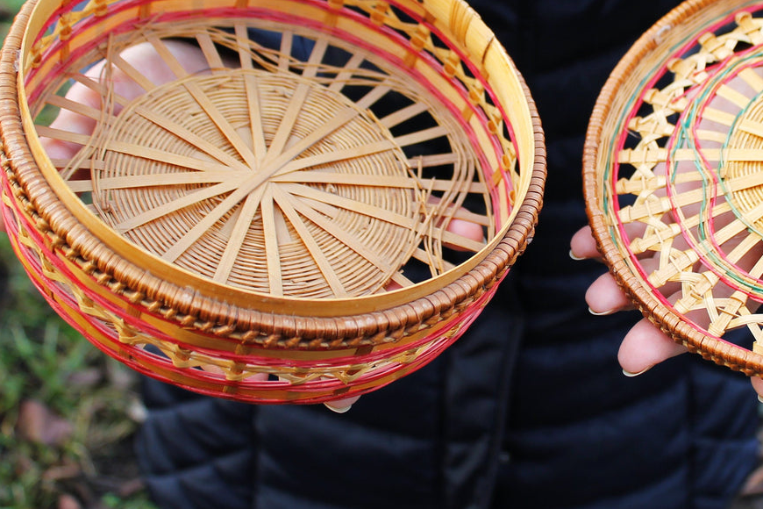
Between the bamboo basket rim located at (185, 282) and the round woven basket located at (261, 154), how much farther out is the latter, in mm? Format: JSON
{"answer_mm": 134}
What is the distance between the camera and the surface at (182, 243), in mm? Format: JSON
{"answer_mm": 589}
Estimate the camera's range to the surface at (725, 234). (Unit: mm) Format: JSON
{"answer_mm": 630}
